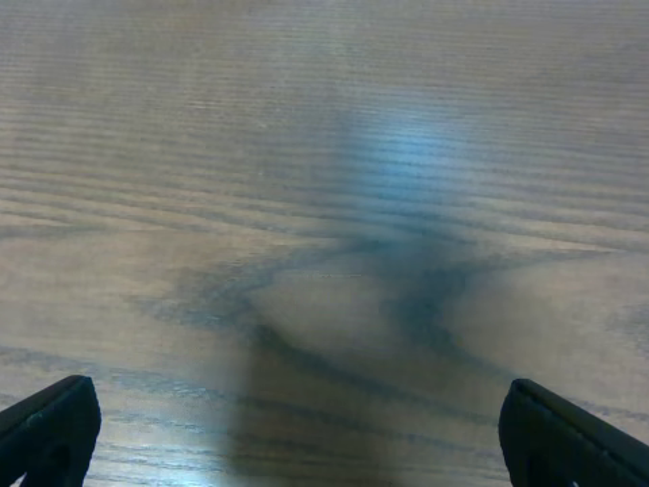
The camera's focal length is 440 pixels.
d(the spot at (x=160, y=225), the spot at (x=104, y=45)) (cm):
13.3
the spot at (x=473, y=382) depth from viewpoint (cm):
19.2
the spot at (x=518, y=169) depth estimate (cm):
23.3
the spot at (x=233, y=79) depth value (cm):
25.2
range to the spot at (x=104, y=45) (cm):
26.1
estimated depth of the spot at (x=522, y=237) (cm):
21.9
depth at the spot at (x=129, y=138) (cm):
23.5
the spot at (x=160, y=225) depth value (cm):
21.6
